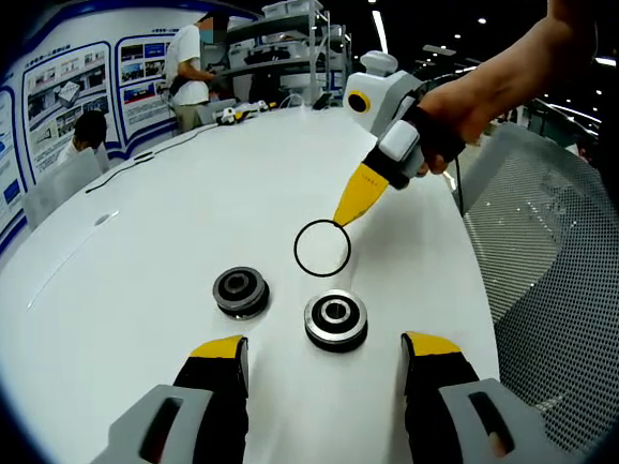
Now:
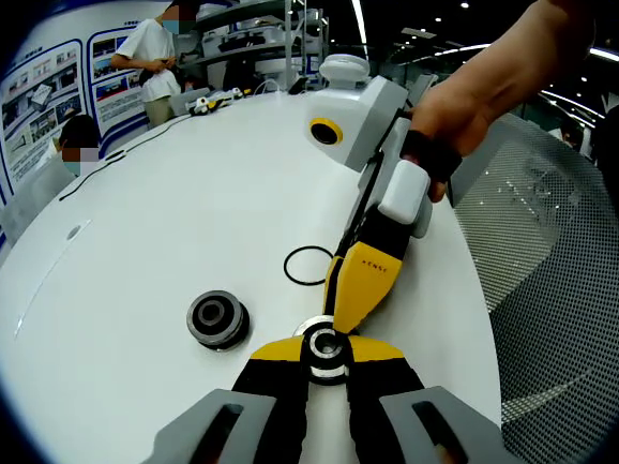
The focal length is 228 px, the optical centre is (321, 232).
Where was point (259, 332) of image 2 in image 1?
[276, 306]
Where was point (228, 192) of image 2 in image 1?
[255, 192]
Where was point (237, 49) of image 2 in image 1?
[262, 63]
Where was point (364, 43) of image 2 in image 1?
hidden
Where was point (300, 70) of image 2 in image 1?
[324, 85]
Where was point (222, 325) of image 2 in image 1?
[245, 293]
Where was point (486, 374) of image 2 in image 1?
[486, 359]
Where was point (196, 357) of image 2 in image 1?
[216, 324]
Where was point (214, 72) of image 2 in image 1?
[240, 84]
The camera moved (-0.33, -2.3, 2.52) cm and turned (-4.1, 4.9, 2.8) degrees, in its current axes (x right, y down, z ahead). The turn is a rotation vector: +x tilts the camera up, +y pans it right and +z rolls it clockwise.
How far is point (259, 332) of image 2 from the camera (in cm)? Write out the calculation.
In image 1: (276, 306)
Lens distortion: too large to triangulate
Estimated depth ≈ 14.2 cm
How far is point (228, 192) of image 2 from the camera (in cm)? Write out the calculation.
In image 1: (255, 192)
Lens distortion: too large to triangulate
Estimated depth ≈ 28.5 cm
